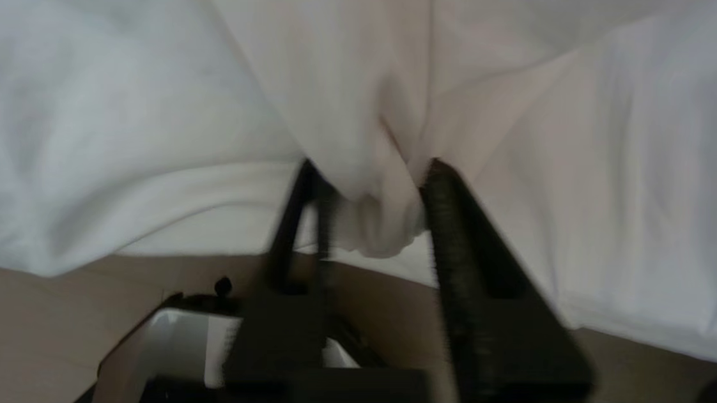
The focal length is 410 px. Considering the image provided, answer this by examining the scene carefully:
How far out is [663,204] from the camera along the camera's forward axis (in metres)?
0.170

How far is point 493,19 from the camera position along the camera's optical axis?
15.8 cm

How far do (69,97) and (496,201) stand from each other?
187mm

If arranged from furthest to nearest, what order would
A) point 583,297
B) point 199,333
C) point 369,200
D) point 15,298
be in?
point 15,298, point 199,333, point 583,297, point 369,200

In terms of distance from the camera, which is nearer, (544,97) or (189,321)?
(544,97)

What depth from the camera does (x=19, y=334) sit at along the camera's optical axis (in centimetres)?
97.5

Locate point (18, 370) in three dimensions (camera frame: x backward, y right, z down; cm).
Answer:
(-98.7, -82.8, 41.1)

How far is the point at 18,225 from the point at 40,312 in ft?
3.315

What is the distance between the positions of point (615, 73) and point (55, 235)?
24.6 cm

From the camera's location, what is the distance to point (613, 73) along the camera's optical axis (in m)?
0.164

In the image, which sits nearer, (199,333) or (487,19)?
(487,19)

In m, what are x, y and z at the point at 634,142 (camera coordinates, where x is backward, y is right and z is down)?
(-0.166, 0.112, -0.024)

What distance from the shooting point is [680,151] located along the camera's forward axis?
164 mm

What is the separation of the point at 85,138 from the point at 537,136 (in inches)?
7.42

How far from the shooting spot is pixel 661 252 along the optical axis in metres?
0.175

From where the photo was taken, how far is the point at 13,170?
17.5 cm

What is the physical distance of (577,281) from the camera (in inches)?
7.34

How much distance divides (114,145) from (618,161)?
20.7cm

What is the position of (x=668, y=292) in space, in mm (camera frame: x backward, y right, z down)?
(-180, 134, 40)

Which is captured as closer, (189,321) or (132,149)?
(132,149)

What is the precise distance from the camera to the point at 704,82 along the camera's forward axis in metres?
0.159

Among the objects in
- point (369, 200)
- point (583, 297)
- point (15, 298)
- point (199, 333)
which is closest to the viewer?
point (369, 200)
